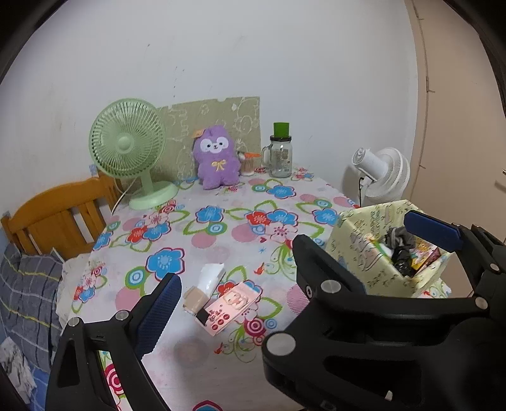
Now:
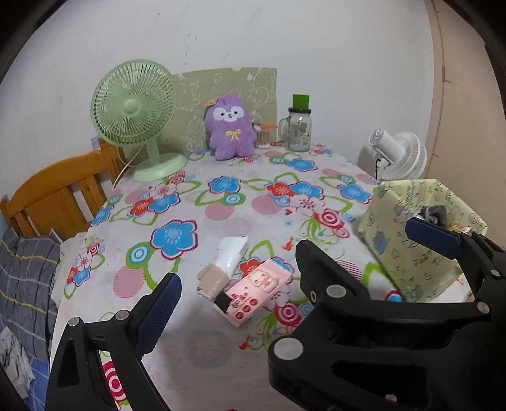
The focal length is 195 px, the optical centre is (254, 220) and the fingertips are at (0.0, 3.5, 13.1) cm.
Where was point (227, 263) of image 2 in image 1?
[206, 286]
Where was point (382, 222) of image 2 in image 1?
[342, 248]
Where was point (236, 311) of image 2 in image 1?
[213, 323]
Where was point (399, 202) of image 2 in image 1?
[354, 231]
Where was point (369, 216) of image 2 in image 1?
[332, 242]
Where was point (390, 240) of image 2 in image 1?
[348, 264]
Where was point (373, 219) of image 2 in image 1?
[334, 245]
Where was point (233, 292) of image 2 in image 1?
[211, 309]
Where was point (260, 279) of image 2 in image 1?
[233, 298]
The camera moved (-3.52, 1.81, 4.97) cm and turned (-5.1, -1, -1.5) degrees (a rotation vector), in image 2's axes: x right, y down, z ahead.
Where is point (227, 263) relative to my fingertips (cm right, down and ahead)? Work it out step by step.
In image 1: (206, 286)
Lens distortion: too large to triangulate
Estimated depth ≈ 22.8 cm
Right of the camera ≈ -3.3 cm
Down from the camera ≈ 5.2 cm
Offset = (right, down, depth) − fingertips = (-3.3, 5.2, 22.8) − (0.0, 3.5, 13.1) = (-3.3, 1.7, 9.7) cm
Would the fingertips close on that exact spot? no
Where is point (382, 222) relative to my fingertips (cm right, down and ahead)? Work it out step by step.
In image 1: (342, 248)
Lens distortion: too large to triangulate
Estimated depth ≈ 21.6 cm
Right of the camera ≈ 16.7 cm
Down from the camera ≈ 0.2 cm
Offset = (right, down, depth) − fingertips = (16.7, 0.2, 21.6) − (0.0, 3.5, 13.1) = (16.7, -3.3, 8.5) cm
Would the fingertips close on that exact spot? no
